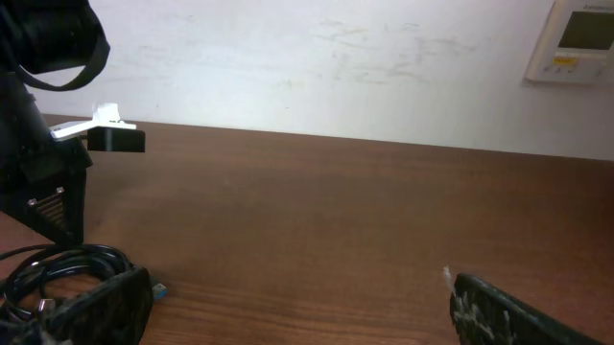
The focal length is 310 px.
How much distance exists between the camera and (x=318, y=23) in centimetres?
52.4

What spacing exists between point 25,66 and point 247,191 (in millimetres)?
265

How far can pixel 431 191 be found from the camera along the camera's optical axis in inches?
18.36

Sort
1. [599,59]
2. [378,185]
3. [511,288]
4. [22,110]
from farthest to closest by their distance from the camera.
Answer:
[599,59] → [378,185] → [511,288] → [22,110]

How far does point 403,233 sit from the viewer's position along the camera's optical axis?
0.378 metres

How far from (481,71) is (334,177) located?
32.3cm

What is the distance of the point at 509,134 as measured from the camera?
23.03 inches

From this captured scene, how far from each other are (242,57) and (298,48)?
104 mm

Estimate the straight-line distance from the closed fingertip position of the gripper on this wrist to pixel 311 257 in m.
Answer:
0.247

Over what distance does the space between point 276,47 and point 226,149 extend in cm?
20.1

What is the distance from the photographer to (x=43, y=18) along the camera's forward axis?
0.243 meters

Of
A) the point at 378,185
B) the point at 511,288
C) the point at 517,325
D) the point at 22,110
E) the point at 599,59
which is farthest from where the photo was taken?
the point at 599,59

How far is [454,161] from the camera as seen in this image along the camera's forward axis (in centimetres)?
55.6

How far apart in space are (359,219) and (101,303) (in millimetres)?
347

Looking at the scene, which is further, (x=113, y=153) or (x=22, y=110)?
(x=113, y=153)

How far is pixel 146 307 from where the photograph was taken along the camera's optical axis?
0.303 feet

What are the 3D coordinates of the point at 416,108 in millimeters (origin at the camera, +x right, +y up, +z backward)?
(210, 117, -579)

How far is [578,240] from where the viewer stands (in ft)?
1.257

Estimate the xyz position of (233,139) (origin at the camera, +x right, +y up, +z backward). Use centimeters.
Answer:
(-13.3, 6.0, -58.7)

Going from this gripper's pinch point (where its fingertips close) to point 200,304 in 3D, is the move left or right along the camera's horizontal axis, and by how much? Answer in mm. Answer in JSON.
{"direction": "left", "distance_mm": 93}

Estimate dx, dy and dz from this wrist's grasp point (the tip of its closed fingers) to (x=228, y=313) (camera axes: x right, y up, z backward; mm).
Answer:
(-66, -90, -176)

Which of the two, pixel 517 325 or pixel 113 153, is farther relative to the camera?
pixel 113 153

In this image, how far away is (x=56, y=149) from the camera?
0.808ft

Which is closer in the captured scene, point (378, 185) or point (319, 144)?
point (378, 185)

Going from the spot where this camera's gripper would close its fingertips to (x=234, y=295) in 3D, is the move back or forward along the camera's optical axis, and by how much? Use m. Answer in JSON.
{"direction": "forward", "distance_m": 0.192}

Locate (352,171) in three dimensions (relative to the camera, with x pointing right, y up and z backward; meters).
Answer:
(0.078, 0.001, -0.507)

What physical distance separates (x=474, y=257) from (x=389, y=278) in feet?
0.365
